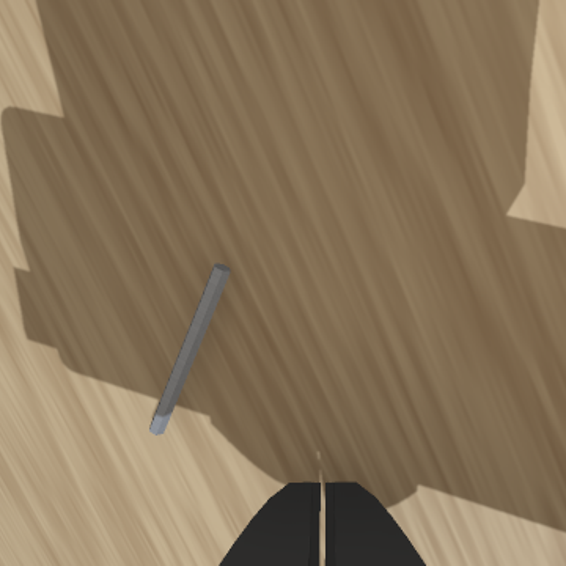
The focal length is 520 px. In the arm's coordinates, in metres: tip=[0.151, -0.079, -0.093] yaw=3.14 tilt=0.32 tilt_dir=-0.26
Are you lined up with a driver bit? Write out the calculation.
Driver bit: at (189, 348)
Where the gripper would land: (326, 488)
Offset right in the image: about -0.030 m
Offset up in the image: about 0.031 m
Image right, in the arm's axes = (cos(yaw), sin(yaw)) = (cos(3.14), sin(3.14)) = (-1.000, 0.002)
Image up, in the arm's axes = (-sin(yaw), cos(yaw)) = (-0.002, -1.000)
Move = offset right * image right + offset up * image up = -0.030 * (-1.000, 0.002) + 0.031 * (-0.002, -1.000) = (0.030, -0.031) m
Target = tip + move = (0.151, -0.079) + (0.030, -0.031) = (0.181, -0.110) m
Length of the move = sqrt(0.030^2 + (-0.031)^2) = 0.043 m
Lined up (within 0.02 m)? 0.043 >= 0.02, so no
